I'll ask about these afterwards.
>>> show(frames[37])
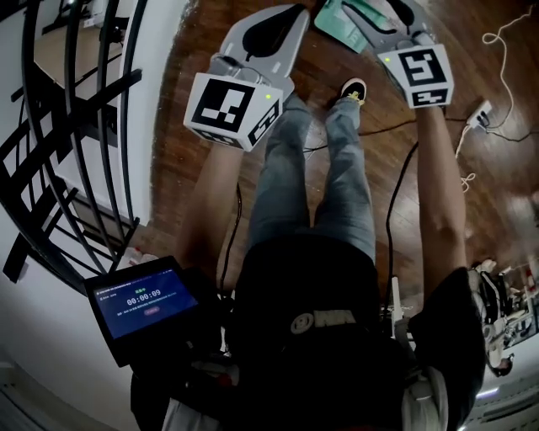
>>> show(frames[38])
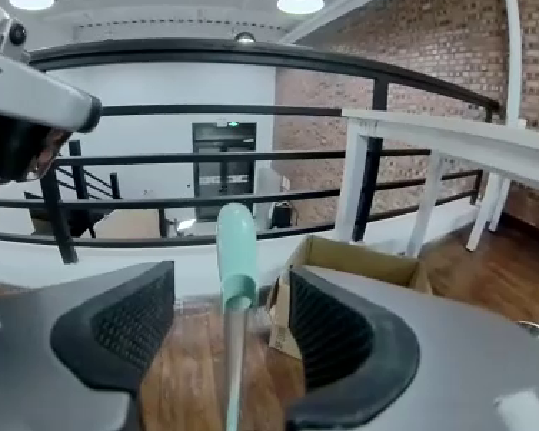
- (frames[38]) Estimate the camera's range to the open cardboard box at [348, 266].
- 775 mm
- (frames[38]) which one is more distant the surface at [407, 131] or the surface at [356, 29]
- the surface at [356, 29]
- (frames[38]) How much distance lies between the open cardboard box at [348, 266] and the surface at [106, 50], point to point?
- 1066 mm
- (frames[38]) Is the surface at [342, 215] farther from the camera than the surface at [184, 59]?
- yes
